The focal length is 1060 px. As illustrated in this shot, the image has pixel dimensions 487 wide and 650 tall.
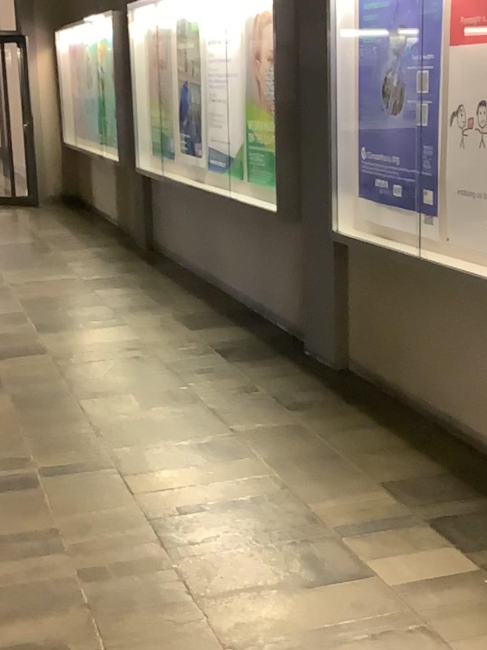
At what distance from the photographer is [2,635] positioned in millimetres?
3021

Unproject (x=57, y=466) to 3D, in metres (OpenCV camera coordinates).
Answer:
(-0.76, 0.57, 4.33)

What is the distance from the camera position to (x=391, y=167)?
4.74 m

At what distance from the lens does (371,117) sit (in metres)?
4.78

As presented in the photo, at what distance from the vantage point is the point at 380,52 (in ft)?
15.2

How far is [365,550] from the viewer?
3.51 meters

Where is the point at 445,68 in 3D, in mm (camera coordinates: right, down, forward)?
(832, -1059, 4332)

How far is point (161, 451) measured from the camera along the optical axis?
448cm

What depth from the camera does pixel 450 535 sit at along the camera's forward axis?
11.9ft

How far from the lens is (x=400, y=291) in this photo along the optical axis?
4.99 metres

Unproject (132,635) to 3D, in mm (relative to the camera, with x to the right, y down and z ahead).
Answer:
(-313, 871, 3013)

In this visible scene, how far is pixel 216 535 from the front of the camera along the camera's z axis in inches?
144
